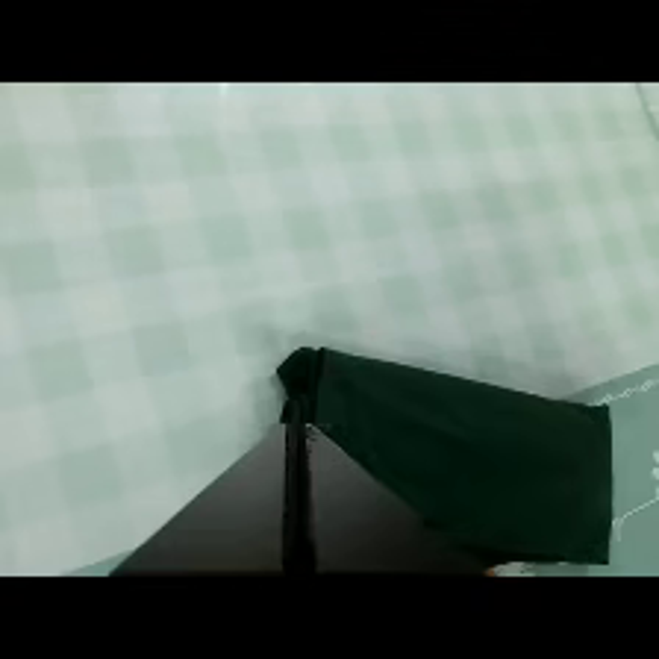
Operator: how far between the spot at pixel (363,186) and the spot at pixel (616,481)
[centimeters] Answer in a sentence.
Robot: The vector from the spot at pixel (363,186) to the spot at pixel (616,481) has a length of 39.0 cm.
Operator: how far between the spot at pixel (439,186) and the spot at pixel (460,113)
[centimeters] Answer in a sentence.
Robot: The vector from the spot at pixel (439,186) to the spot at pixel (460,113) has a length of 9.4 cm.
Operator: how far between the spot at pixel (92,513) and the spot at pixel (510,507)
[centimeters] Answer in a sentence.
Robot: The vector from the spot at pixel (92,513) to the spot at pixel (510,507) has a length of 34.0 cm.
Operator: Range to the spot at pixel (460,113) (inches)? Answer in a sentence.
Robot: Measured from the camera, the spot at pixel (460,113) is 28.8 in away.
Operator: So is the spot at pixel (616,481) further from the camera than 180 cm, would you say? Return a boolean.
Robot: False
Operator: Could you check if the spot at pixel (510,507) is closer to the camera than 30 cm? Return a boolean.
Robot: False
